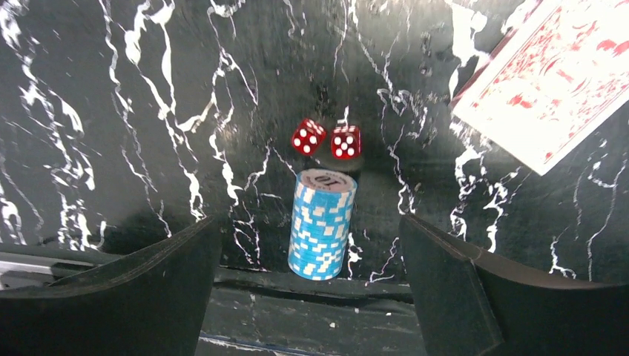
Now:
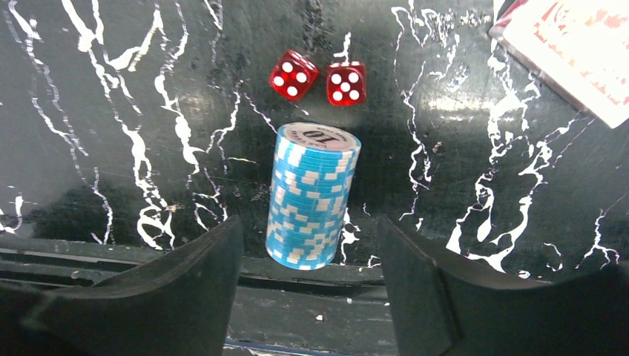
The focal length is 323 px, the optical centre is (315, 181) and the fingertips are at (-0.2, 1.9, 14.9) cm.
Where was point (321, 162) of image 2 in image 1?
[326, 200]
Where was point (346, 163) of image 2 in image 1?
[345, 201]
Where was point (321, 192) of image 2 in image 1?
[327, 222]
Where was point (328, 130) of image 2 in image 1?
[333, 175]
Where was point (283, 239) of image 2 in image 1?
[300, 256]
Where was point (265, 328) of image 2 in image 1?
[287, 334]
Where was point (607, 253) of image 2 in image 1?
[565, 272]
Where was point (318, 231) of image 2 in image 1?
[326, 250]
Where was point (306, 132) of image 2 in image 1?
[317, 177]
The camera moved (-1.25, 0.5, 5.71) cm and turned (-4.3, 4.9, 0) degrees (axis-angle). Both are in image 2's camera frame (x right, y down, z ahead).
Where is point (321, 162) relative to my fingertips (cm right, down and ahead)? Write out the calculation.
Same point in image 1: (326, 200)
Lens distortion: small
Corrected for the turn = (326, 200) rotated by (4.3, -4.9, 0) degrees = (298, 176)
Shift in x = 298 - 321 = -23 px
Pixels from centre = 298 - 315 = -17 px
Depth = (focal length * move right - pixels from centre * move ahead) / shift = (323 * (-1.25) - (-17) * 5.71) / (-23) = (-403.75 - (-97.07)) / (-23) = -306.68 / (-23) = 13.3 cm
Right of the camera = (x - centre x) * depth / focal length = (321 - 315) * 13.3 / 323 = 0.2 cm
Down from the camera = (y - centre y) * depth / focal length = (162 - 181) * 13.3 / 323 = -0.8 cm
From the fingertips = (right, down, depth) - fingertips = (0.2, -0.8, 13.3) - (-0.2, 1.9, 14.9) = (0.4, -2.7, -1.6) cm
Between the fingers? no
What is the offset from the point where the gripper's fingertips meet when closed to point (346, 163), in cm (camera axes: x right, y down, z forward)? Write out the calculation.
Same point in image 1: (345, 201)
Lens distortion: small
Corrected for the turn = (345, 201) rotated by (4.3, -4.9, 0) degrees = (317, 177)
Shift in x = 317 - 346 = -29 px
Pixels from centre = 317 - 315 = 2 px
Depth = (focal length * move right - pixels from centre * move ahead) / shift = (323 * (-1.25) - 2 * 5.71) / (-29) = (-403.75 - 11.42) / (-29) = -415.17 / (-29) = 14.3 cm
Right of the camera = (x - centre x) * depth / focal length = (346 - 315) * 14.3 / 323 = 1.4 cm
Down from the camera = (y - centre y) * depth / focal length = (163 - 181) * 14.3 / 323 = -0.8 cm
From the fingertips = (right, down, depth) - fingertips = (1.4, -0.8, 14.3) - (-0.2, 1.9, 14.9) = (1.6, -2.7, -0.6) cm
Between the fingers? no
